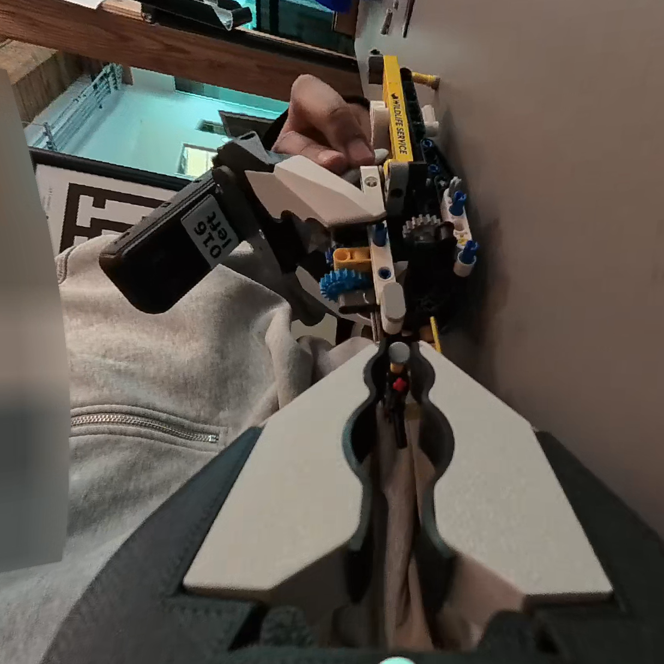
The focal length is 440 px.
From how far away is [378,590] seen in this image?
31.4 centimetres

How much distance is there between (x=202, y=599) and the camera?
62mm

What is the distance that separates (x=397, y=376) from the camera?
0.519 ft

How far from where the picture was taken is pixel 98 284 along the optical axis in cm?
41.5

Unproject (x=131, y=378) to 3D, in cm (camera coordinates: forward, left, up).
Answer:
(36.7, 15.1, -4.0)

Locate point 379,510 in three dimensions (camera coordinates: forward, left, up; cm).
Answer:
(31.7, -3.7, -13.8)

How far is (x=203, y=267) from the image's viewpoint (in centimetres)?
30.7

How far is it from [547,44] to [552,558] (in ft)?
0.557

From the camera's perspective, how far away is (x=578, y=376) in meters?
0.114

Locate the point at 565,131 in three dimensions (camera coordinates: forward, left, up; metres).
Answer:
(0.138, -0.075, 0.062)

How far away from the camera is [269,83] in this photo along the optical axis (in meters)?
1.958

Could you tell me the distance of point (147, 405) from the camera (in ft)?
1.166

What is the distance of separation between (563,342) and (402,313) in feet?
0.190

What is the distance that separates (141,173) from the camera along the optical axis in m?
0.889

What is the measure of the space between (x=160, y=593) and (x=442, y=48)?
31.6cm
